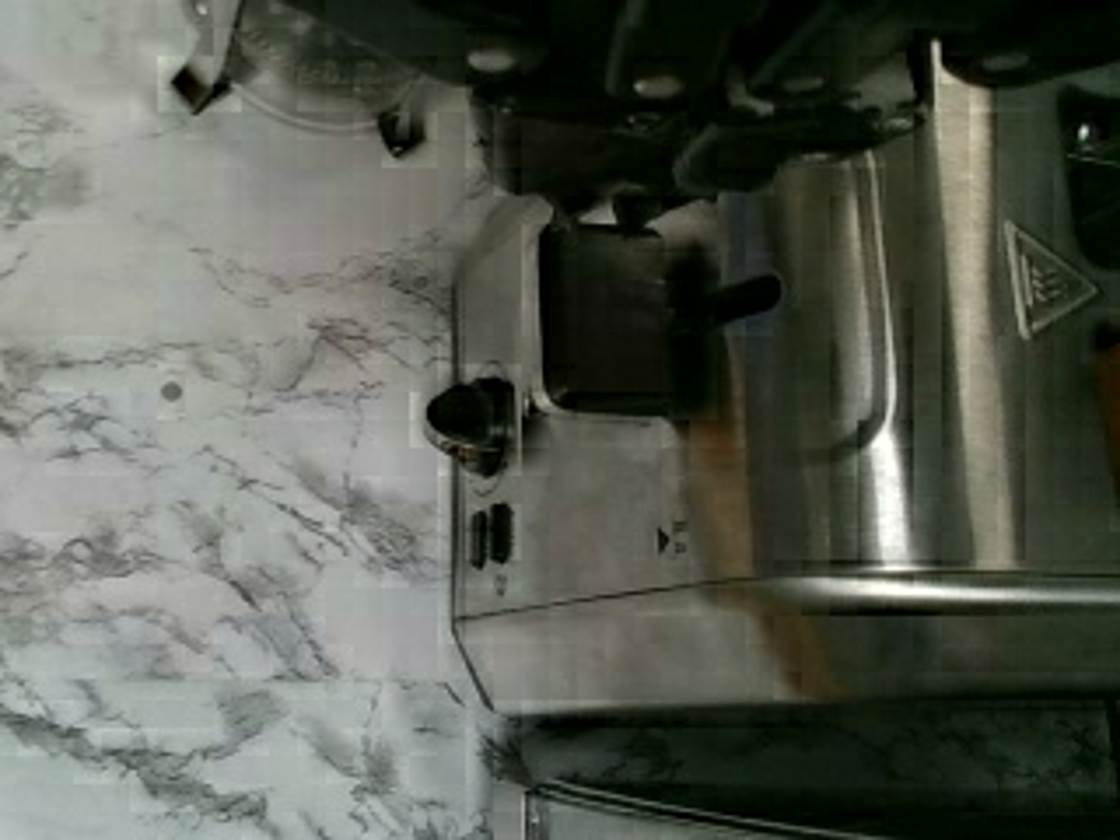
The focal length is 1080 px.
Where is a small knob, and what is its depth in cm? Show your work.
Pixel: (470, 411)
Edge pixels: (470, 383), (470, 470)
Size in the image = 470 − 383 = 87 px
Actual size ≈ 2.5 cm
Depth = focal length × actual size ÷ size in the image = 1080 × 2.5 ÷ 87 = 31.0 cm
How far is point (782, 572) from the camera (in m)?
0.195
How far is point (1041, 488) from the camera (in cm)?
19.1
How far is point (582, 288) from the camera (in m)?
0.207
